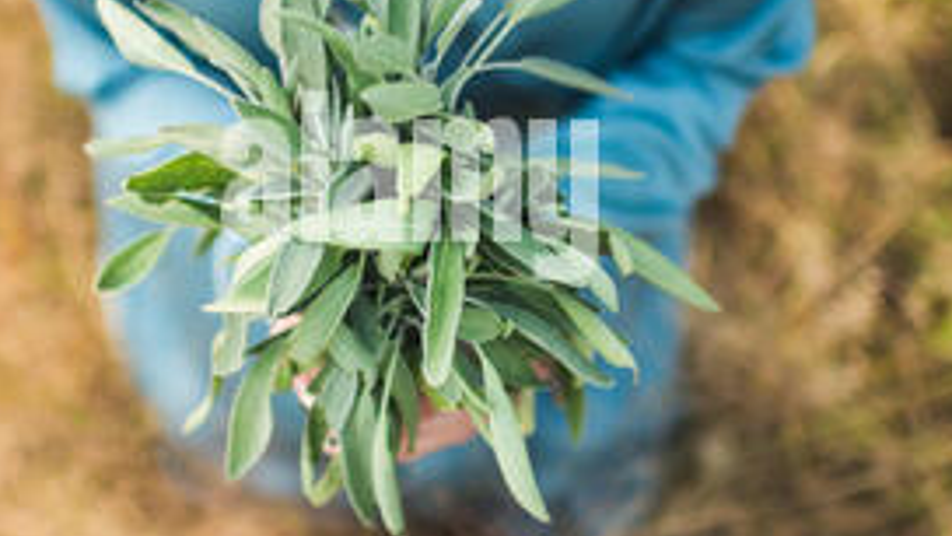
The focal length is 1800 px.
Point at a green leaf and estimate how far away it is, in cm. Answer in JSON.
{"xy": [509, 446], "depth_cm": 67.7}
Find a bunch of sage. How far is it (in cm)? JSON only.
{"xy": [379, 215], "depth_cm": 63.6}
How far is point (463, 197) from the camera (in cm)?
64.8
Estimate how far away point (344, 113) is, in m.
0.675
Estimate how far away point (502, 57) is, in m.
0.850
